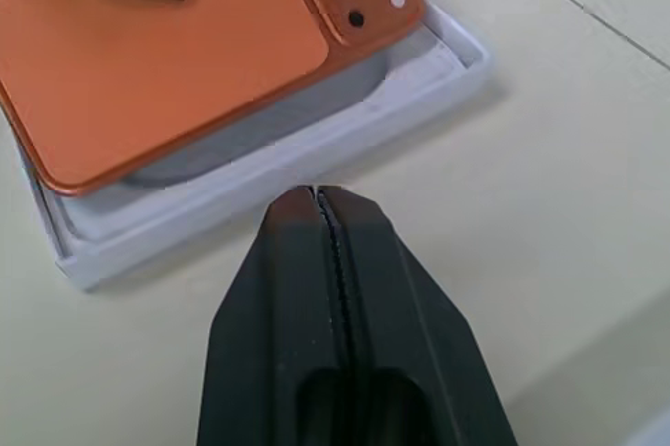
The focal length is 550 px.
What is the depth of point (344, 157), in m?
0.211
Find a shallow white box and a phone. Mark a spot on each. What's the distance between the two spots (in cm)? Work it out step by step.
Shallow white box: at (114, 229), depth ≈ 19.7 cm
Phone: at (257, 44), depth ≈ 19.8 cm
Difference across the image ≈ 8.5 cm
Depth difference = 19.8 - 19.7 = 0.1 cm
Total distance = sqrt(difference across the image^2 + depth difference^2) = sqrt(8.5^2 + 0.1^2) = 8.5 cm
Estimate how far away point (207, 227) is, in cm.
19.6
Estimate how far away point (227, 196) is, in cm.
20.0
